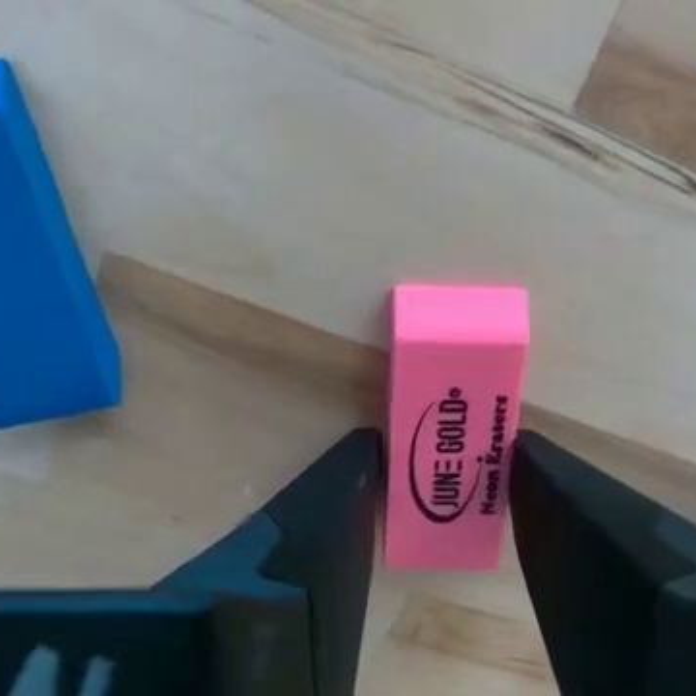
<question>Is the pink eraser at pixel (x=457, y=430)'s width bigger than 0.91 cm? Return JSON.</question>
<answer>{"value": true}</answer>
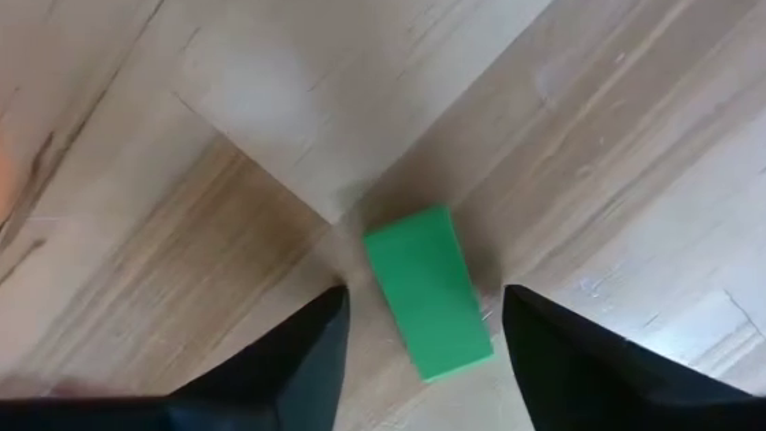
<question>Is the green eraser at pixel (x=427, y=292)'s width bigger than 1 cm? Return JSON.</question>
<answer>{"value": true}</answer>
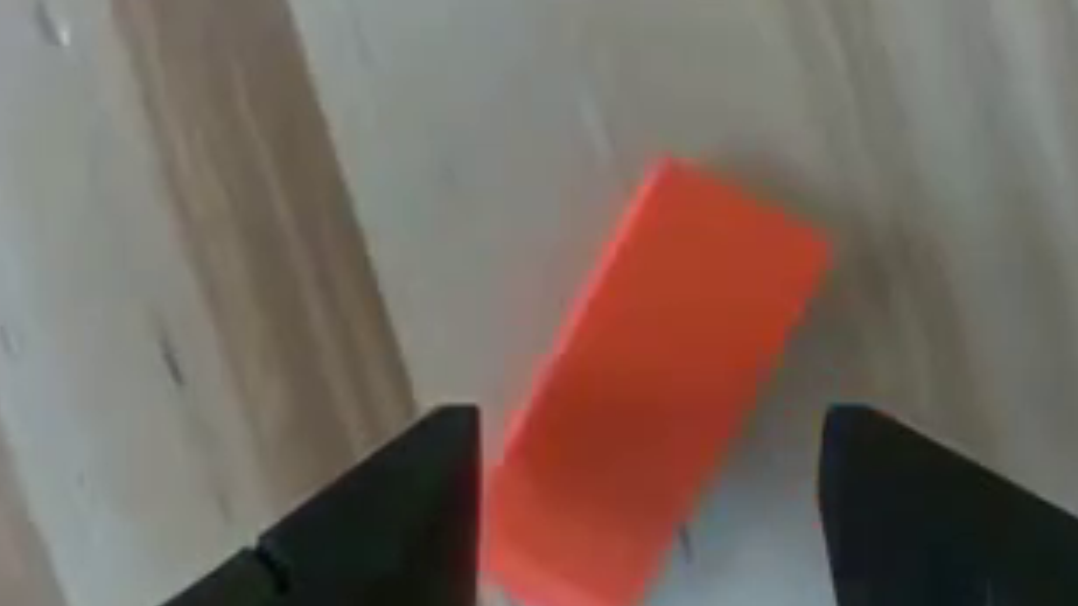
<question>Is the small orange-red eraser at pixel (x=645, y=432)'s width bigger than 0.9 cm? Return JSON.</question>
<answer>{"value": true}</answer>
